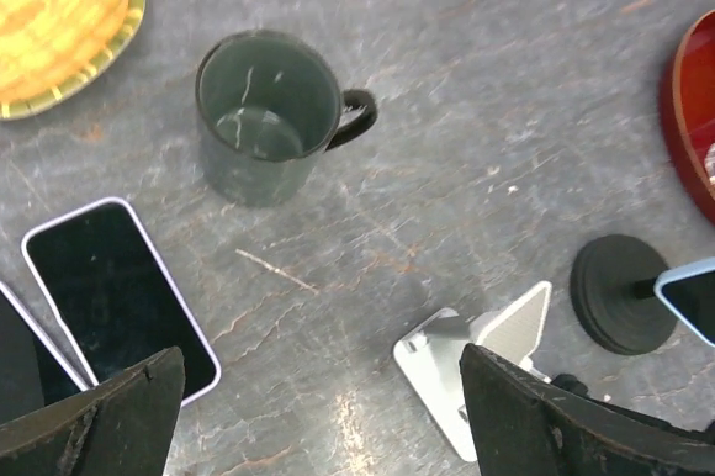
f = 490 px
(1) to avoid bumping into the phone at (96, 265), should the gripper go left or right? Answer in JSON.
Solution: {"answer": "right"}
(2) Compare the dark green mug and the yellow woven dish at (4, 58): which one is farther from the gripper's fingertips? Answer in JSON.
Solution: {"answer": "yellow woven dish"}
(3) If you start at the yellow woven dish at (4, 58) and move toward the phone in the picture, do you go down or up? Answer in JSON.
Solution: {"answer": "down"}
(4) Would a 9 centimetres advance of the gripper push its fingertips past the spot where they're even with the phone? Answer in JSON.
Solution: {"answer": false}
